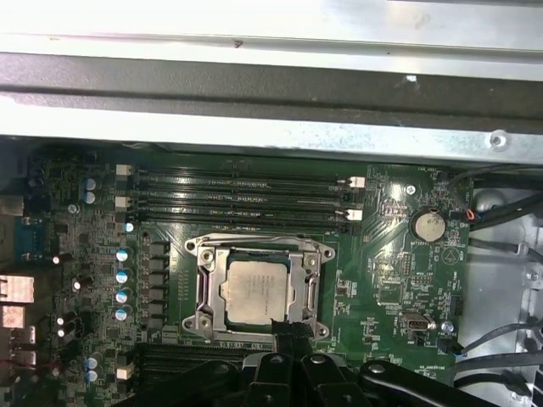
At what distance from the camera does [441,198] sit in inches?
9.11

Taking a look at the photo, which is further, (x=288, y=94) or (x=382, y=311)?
(x=382, y=311)

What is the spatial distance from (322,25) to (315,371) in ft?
0.773

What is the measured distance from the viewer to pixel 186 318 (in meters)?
0.238

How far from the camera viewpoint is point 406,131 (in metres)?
0.079

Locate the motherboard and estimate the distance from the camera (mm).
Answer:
(382, 281), 236 mm

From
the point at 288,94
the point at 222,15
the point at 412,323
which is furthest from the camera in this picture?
the point at 222,15

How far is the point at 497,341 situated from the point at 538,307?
0.039 metres

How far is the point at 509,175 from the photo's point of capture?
0.244 metres

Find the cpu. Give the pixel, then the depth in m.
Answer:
(256,292), 0.229 m

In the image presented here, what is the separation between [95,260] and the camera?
0.777ft

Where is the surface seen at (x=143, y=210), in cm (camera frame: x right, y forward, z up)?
(-8.7, 23.0, -0.1)

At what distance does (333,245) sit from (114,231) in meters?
0.154

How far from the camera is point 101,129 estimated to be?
3.12 inches

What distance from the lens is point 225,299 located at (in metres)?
0.232

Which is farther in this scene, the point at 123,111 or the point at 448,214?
the point at 448,214

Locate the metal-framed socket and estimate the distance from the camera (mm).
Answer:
[205,289], 233 mm

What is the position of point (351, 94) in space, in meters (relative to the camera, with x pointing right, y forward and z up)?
(0.019, 0.077, 0.026)

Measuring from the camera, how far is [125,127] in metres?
0.079

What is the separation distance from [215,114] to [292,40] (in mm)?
202
